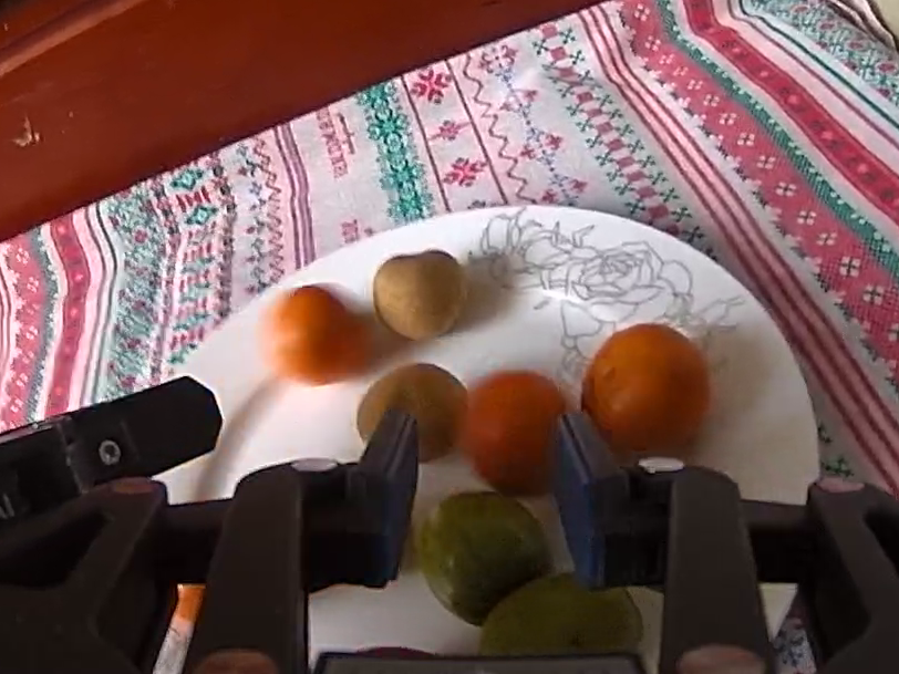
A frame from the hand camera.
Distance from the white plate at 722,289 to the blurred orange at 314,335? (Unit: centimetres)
That's roughly 11.8 cm.
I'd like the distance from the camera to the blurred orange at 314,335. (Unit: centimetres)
I'd say 24.0 cm.
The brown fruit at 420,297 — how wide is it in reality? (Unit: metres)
roughly 0.030 m
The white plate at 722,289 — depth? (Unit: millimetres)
Maybe 223 mm.
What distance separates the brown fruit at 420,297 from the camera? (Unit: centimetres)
It's 24.8 cm away.
